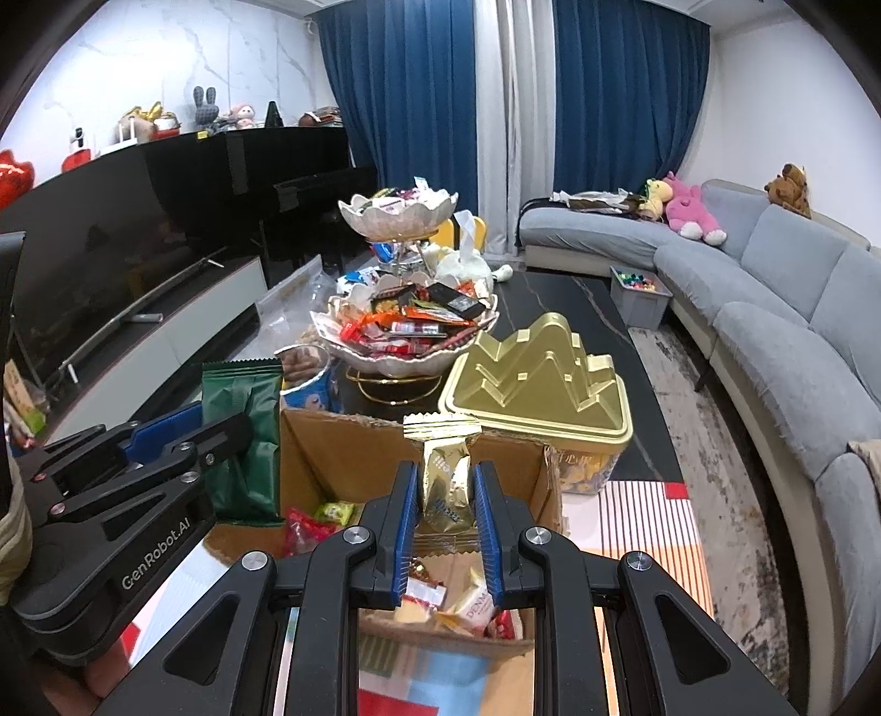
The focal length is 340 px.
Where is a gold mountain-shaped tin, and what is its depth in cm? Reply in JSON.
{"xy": [537, 384], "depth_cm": 31.9}
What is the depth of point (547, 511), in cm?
22.9
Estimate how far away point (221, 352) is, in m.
1.395
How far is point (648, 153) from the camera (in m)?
1.752
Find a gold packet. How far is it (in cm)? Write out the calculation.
Pixel: (445, 436)
Endpoints: (442, 413), (442, 533)
Size in pixels = 533 - 413 = 120 px
Real size ~ 4.5 cm
Depth = focal length * real size / size in pixels = 340 * 4.5 / 120 = 12.8 cm
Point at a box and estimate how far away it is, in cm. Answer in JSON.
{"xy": [347, 458], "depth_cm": 30.5}
